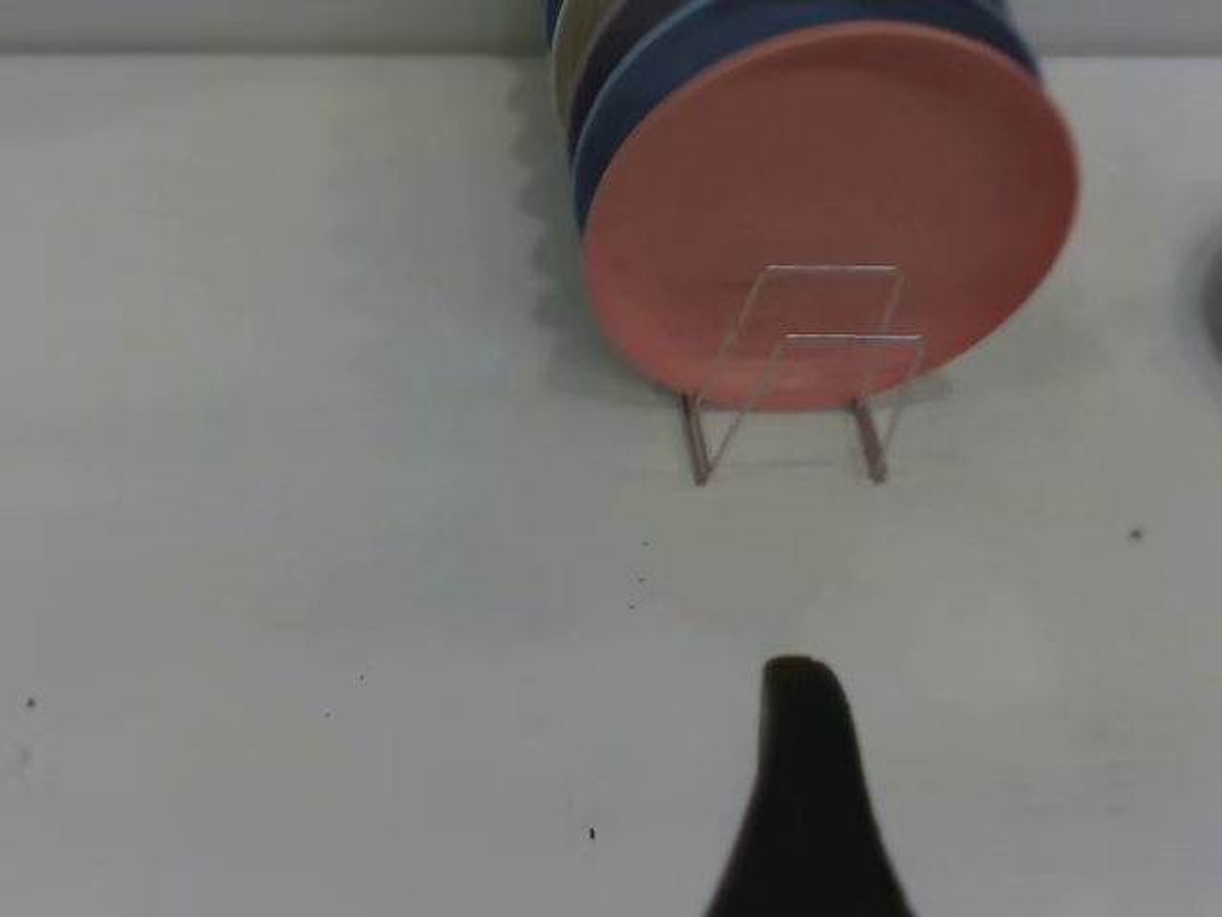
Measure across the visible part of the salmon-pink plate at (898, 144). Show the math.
True size ≈ 17.7 cm
Edge pixels: (585, 251), (1073, 160)
Size in pixels = √((1073 - 585)² + (251 - 160)²) = 496 px
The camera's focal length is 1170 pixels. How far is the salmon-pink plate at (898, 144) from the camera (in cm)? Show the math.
Depth = focal length · true size / size in pixels = 1170 · 17.7 / 496 = 41.8 cm
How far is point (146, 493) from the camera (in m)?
0.45
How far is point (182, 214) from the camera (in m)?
0.53
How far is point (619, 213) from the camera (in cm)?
42.3
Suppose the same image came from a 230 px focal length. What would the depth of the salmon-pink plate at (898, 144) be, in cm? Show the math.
Depth = focal length · true size / size in pixels = 230 · 17.7 / 496 = 8.2 cm
